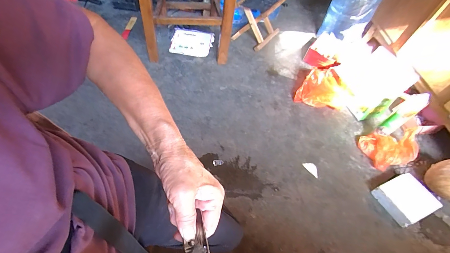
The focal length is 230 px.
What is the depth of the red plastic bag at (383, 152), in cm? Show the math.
Endpoints: (356, 146), (416, 138)
True size ≈ 28.4 cm
Size in the image = √((416 - 356)² + (146 - 138)²) = 61 px
Distance from the camera = focal length · true size / size in the image = 230 · 28.4 / 61 = 107.1 cm
